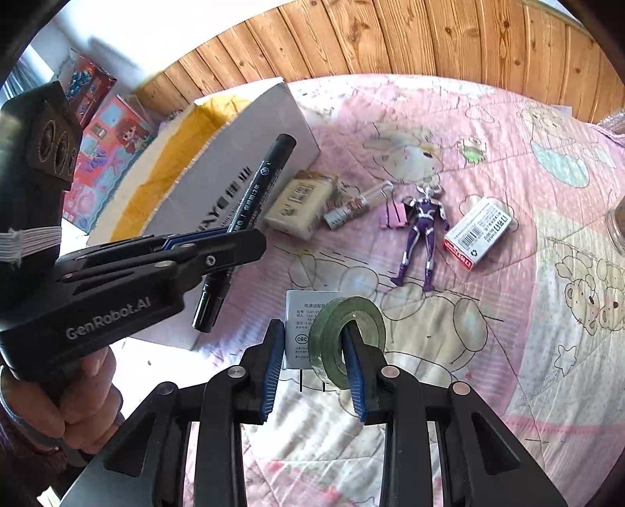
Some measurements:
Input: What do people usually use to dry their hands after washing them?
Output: A towel
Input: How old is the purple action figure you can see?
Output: I can't tell the figure's age from a photo.
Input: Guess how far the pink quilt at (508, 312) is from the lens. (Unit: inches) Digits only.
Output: 5.8
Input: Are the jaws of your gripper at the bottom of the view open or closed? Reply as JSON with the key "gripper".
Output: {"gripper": "open"}
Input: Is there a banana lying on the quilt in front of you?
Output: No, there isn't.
